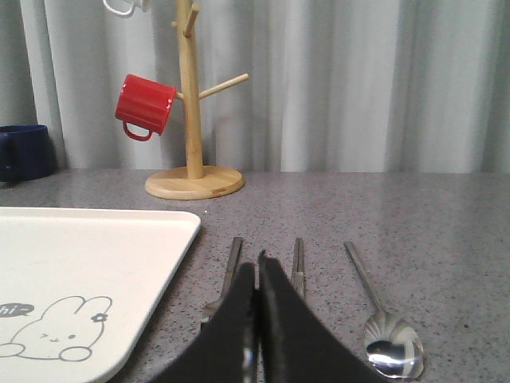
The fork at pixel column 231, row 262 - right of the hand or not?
no

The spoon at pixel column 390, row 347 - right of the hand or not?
yes

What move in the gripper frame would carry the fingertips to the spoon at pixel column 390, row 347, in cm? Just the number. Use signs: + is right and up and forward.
8, -12, 10

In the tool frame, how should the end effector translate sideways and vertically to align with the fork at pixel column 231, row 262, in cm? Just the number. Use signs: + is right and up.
-2, -13

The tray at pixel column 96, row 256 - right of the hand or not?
no

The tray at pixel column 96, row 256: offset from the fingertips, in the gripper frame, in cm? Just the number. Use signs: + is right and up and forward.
-16, -13, 23

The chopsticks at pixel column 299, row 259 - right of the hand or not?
yes

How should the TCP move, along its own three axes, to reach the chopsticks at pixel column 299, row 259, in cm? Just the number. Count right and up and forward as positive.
4, -13, 23

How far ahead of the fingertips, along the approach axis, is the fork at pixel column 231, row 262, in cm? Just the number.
22

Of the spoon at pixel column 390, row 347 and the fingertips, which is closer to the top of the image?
the fingertips

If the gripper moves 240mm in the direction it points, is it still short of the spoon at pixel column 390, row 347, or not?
no

